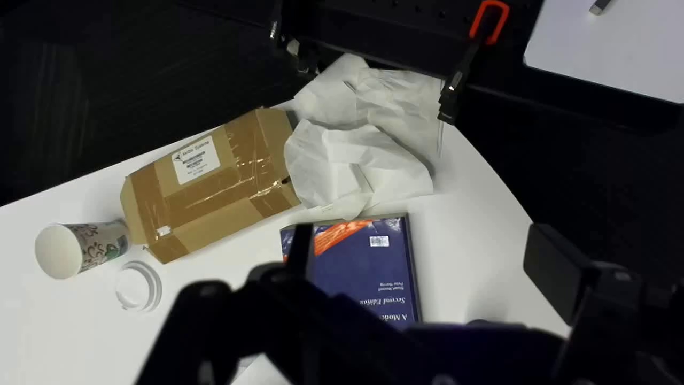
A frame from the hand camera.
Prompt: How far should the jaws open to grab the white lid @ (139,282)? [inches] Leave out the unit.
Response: 3.1

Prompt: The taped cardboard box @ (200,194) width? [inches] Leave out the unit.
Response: 6.1

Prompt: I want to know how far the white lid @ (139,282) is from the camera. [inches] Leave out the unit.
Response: 26.5

